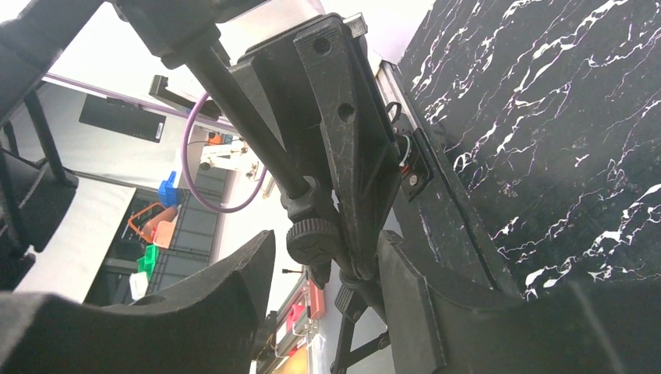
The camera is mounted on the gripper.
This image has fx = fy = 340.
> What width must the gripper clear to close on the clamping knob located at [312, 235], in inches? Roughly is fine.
I'd estimate 1 inch.
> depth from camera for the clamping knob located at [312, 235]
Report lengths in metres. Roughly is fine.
The clamping knob located at [312, 235] sits about 0.14 metres away.
